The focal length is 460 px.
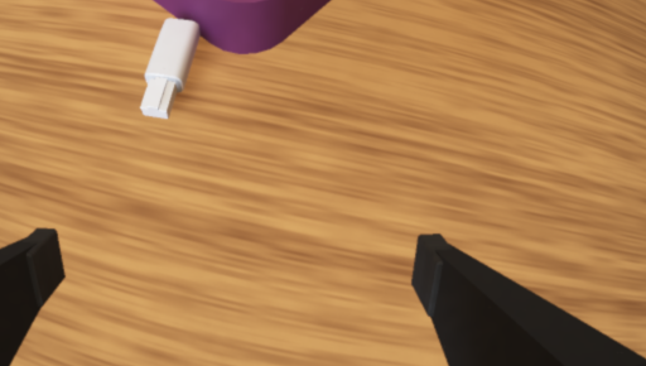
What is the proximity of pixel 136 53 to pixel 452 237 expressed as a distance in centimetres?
16.6

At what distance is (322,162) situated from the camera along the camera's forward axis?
194 mm

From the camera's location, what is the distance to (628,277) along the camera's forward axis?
0.644ft

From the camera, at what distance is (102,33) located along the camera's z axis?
0.660 ft

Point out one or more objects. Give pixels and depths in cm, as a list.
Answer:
- plug (169, 66): 18.4 cm

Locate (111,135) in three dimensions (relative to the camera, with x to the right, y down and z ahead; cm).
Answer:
(-9.1, -2.0, 18.4)

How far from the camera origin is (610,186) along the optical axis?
0.21m

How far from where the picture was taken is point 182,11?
20.0cm

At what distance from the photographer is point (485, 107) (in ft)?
0.71

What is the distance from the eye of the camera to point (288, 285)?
0.573 ft

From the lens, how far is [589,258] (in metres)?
0.20

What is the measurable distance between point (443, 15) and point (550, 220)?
11.9 centimetres

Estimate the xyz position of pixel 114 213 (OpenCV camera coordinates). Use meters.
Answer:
(-0.084, 0.013, 0.173)

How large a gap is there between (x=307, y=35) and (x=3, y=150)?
6.10 inches
